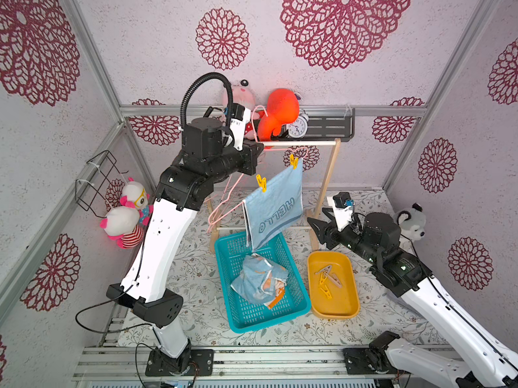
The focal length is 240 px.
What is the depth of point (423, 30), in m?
0.768
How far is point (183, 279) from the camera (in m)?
0.935
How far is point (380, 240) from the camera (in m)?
0.504
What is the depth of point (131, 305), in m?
0.495
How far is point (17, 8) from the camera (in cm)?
56.4
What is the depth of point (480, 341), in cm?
41.1
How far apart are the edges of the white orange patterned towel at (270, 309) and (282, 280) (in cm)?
10.7
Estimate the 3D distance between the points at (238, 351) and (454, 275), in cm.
78.7
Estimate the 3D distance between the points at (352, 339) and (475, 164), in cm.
68.1
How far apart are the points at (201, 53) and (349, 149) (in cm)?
71.5
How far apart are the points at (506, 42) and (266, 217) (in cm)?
82.3
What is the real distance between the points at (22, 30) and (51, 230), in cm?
47.7
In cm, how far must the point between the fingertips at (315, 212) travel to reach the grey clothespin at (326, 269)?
36.0
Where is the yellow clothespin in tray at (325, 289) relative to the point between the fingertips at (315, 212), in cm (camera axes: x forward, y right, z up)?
21.0, 8.3, -28.3
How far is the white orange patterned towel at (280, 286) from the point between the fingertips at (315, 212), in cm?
35.0
